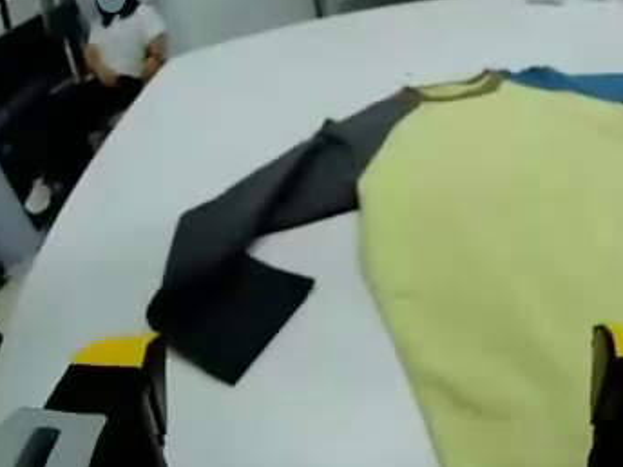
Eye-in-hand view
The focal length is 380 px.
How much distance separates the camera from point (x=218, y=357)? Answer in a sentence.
In this image, the depth of point (x=218, y=357) is roughly 22.3 centimetres.
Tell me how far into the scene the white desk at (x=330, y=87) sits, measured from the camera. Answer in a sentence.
Relative to the camera, the white desk at (x=330, y=87) sits at a depth of 51.4 centimetres.
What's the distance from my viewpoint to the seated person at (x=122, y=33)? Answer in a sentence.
The camera sees the seated person at (x=122, y=33) at a depth of 167.5 centimetres.
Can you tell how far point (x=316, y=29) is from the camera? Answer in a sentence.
Measured from the camera, point (x=316, y=29) is 84.9 centimetres away.
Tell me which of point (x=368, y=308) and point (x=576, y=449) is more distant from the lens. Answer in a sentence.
Comparing point (x=368, y=308) with point (x=576, y=449), the object at greater depth is point (x=368, y=308).
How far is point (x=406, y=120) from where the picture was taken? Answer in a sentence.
From the lens, point (x=406, y=120) is about 38.4 centimetres away.
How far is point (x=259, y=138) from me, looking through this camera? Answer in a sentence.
The camera is separated from point (x=259, y=138) by 43.6 centimetres.
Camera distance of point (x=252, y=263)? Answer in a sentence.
The camera is separated from point (x=252, y=263) by 27.5 centimetres.
